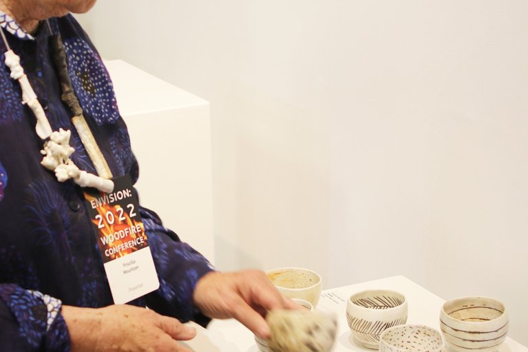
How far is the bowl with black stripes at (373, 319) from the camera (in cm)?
142.7
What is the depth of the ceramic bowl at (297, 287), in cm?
155.6
